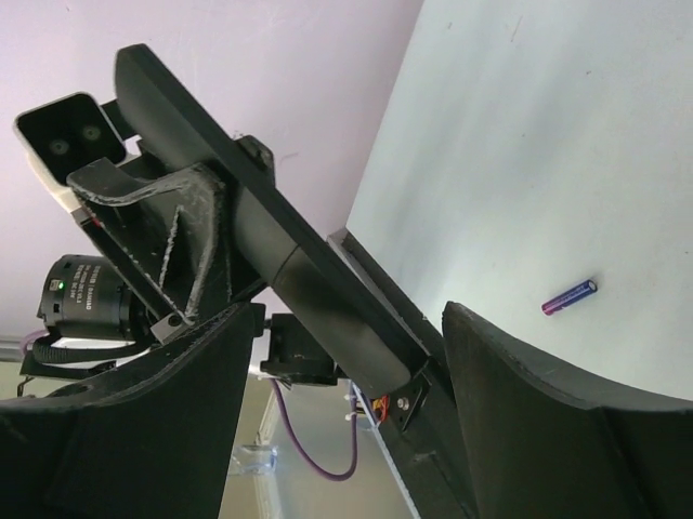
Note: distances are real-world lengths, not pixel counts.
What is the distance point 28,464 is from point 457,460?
0.402 metres

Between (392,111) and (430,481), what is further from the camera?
(392,111)

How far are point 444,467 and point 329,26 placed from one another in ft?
2.035

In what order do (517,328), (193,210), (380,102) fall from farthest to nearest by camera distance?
(380,102) > (517,328) > (193,210)

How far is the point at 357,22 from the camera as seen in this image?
65.3 cm

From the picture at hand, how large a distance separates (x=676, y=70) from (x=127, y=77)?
1.074 feet

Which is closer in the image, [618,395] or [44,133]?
[618,395]

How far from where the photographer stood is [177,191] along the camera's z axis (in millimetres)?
150

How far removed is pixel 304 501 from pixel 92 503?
72.7 cm

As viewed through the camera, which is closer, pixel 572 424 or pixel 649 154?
pixel 572 424

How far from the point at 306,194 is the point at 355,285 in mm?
626

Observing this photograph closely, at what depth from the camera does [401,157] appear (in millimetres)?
603

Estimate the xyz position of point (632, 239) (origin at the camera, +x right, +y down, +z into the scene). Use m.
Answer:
(0.191, -0.015, 0.284)

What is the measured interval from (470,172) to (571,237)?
0.154 meters

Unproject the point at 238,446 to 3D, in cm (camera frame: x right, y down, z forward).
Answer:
(-22.6, 37.0, 84.6)

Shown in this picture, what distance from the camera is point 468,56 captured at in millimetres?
495

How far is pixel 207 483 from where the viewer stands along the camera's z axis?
102 mm

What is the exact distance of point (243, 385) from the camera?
0.134 meters

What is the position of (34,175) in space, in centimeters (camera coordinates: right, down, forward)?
(-46.7, -12.7, 61.7)

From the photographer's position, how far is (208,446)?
102 millimetres

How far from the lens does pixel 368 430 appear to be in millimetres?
549

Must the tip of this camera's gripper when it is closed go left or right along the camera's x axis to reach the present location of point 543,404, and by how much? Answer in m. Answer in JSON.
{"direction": "right", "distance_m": 0.034}

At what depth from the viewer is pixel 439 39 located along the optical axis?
56.6 centimetres

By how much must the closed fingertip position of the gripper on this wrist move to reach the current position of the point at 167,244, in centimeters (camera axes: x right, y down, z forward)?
(-8.3, -2.5, 4.4)

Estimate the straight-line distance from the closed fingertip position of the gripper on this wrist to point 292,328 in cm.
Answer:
32.2

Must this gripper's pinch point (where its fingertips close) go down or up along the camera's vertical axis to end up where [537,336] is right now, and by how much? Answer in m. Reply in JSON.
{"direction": "down", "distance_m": 0.044}

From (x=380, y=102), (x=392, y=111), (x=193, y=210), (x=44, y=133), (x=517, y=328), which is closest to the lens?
(x=193, y=210)
